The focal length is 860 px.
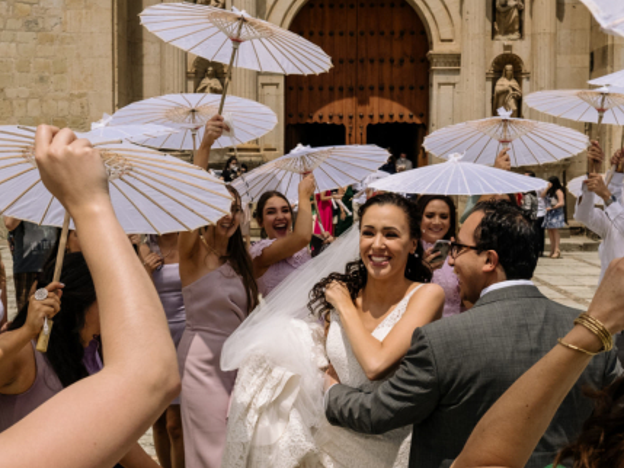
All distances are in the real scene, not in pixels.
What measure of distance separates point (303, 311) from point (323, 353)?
29 centimetres

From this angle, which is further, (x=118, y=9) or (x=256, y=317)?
(x=118, y=9)

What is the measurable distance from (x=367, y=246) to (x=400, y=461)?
928 mm

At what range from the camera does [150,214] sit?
297cm

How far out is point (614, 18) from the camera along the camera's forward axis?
56.1 inches

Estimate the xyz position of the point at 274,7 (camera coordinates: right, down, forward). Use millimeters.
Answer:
(-766, -4557, 17419)

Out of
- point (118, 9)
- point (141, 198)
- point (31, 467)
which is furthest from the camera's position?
point (118, 9)

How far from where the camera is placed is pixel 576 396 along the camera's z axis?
2.82 m

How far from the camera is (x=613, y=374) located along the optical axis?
2822mm

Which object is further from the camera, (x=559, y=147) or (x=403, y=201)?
(x=559, y=147)

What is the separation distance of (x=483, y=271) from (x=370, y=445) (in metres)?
0.82

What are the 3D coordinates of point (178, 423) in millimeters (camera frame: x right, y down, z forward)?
(-811, 1151, 5152)

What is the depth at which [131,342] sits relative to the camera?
114 centimetres

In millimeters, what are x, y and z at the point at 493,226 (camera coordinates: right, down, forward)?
(643, -28, 3055)

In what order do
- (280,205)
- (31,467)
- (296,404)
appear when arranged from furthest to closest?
(280,205) > (296,404) > (31,467)

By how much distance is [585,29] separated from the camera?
1795 centimetres

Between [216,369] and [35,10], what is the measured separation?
45.1 ft

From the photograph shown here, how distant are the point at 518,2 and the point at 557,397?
677 inches

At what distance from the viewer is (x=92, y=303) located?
3.50 metres

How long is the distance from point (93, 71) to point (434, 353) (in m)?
14.8

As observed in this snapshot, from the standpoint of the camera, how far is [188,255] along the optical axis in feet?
16.1

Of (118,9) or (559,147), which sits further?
(118,9)

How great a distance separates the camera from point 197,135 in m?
7.63
